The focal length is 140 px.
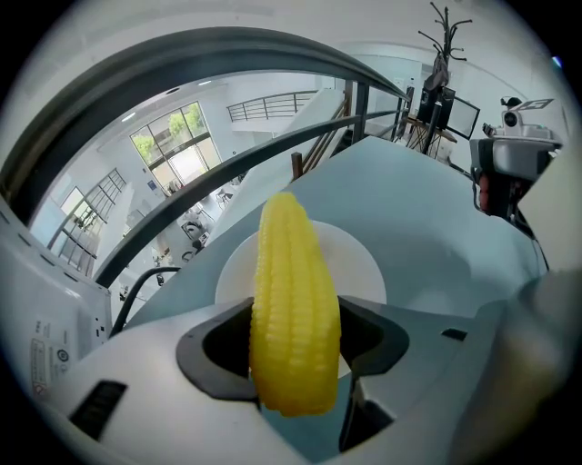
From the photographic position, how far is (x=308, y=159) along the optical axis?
2664 millimetres

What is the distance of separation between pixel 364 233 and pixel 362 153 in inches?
10.32

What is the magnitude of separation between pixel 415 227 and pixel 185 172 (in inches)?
310.00

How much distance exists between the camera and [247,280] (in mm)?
145

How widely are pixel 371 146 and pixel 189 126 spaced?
759.3 cm

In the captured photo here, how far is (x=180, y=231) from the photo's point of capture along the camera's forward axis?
4.572 metres

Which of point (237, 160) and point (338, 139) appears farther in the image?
point (338, 139)

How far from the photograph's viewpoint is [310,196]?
0.227 meters

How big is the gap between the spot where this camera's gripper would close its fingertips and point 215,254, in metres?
0.136

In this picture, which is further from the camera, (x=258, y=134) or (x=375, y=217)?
(x=258, y=134)

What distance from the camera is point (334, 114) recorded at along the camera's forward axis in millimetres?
2414

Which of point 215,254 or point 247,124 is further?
point 247,124

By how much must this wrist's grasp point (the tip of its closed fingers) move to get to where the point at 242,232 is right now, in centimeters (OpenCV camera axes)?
(-8.1, -5.1, 8.6)

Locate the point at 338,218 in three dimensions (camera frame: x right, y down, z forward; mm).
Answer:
(65, -18, 187)

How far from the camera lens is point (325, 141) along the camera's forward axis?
8.824 ft

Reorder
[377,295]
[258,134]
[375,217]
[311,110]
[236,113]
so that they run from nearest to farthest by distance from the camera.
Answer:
1. [377,295]
2. [375,217]
3. [311,110]
4. [236,113]
5. [258,134]

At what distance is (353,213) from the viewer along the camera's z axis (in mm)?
187

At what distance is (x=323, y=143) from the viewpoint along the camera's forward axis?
2703 millimetres

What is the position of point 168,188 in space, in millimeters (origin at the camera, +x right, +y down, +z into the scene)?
(-5626, -1965, 4876)

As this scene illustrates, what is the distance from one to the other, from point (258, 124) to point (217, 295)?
600.7 centimetres

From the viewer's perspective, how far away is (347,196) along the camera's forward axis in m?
0.212

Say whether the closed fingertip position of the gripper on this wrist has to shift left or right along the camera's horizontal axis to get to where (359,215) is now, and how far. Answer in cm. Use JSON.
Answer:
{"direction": "right", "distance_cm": 8.7}

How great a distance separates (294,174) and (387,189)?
2.515m

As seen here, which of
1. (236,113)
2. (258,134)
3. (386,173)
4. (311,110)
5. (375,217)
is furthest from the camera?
(258,134)

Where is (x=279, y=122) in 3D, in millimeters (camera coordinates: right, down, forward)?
(-418, -3610, 3826)

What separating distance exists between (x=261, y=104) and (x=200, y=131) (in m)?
3.178
